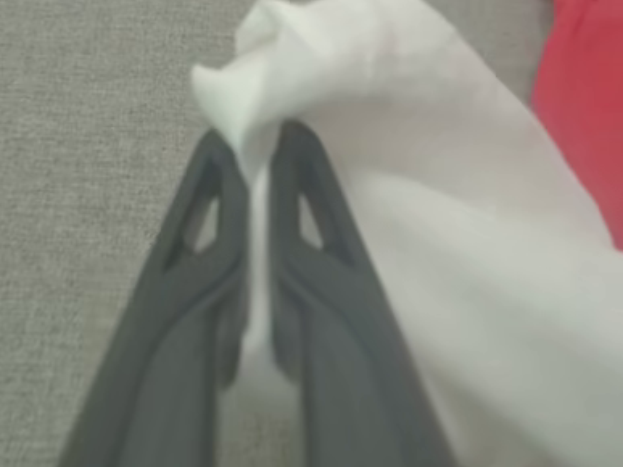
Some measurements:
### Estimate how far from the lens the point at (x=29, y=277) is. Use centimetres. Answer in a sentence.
The estimated depth of the point at (x=29, y=277) from the camera is 19.0 centimetres.

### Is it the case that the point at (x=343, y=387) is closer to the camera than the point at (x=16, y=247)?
yep

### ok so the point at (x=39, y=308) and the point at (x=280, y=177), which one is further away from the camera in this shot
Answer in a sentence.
Of the two, the point at (x=39, y=308) and the point at (x=280, y=177), the farther is the point at (x=39, y=308).

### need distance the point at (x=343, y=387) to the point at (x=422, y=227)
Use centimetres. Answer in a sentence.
The distance from the point at (x=343, y=387) to the point at (x=422, y=227) is 3.9 centimetres.

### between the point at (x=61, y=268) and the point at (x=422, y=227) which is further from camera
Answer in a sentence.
Ranking the point at (x=61, y=268) and the point at (x=422, y=227) by depth, the farther comes out as the point at (x=61, y=268).

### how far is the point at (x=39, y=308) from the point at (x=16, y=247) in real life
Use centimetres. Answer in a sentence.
The distance of the point at (x=16, y=247) from the point at (x=39, y=308) is about 2.0 centimetres.

